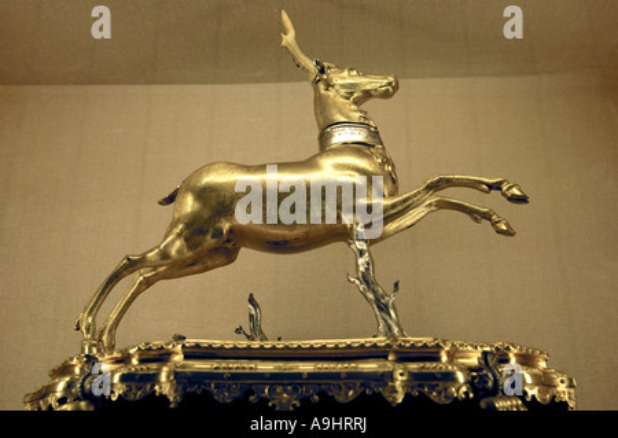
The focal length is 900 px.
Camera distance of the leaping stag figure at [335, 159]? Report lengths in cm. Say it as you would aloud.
ninety-five centimetres
